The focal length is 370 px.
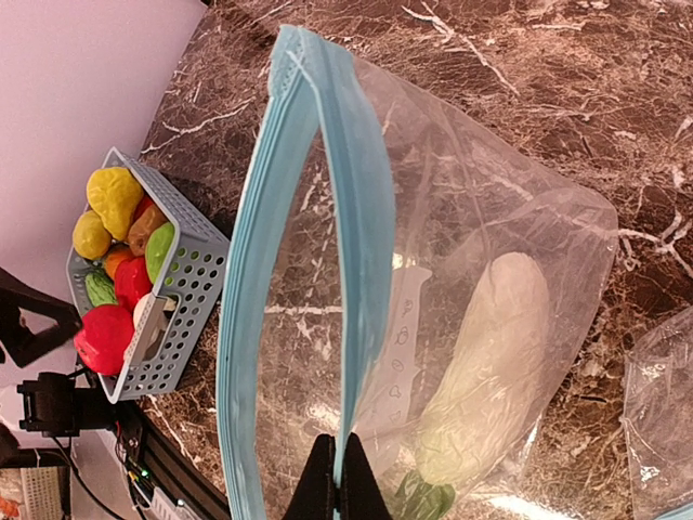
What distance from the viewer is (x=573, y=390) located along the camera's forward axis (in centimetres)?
18.5

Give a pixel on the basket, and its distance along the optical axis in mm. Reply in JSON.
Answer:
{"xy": [195, 277], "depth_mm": 325}

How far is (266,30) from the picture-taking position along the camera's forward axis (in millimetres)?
434

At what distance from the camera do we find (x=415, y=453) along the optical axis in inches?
8.90

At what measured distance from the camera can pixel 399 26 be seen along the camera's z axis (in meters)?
0.312

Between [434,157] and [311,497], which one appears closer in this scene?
[311,497]

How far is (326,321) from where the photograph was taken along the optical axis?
0.961 feet

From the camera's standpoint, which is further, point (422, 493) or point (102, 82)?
point (102, 82)

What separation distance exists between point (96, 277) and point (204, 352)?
214 mm

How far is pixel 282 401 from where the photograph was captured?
0.988 feet

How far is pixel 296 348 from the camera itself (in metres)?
0.304

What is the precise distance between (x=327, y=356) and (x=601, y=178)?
24.0 centimetres

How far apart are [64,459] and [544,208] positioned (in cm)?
89.2

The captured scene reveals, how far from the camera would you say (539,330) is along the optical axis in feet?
0.659

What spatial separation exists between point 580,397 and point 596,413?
0.050ft

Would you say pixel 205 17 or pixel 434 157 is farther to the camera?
pixel 205 17

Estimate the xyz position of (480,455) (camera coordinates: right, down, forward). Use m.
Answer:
(0.092, 0.125, 0.203)

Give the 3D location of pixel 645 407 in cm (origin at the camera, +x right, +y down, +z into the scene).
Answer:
(18.5, 8.8, 15.6)
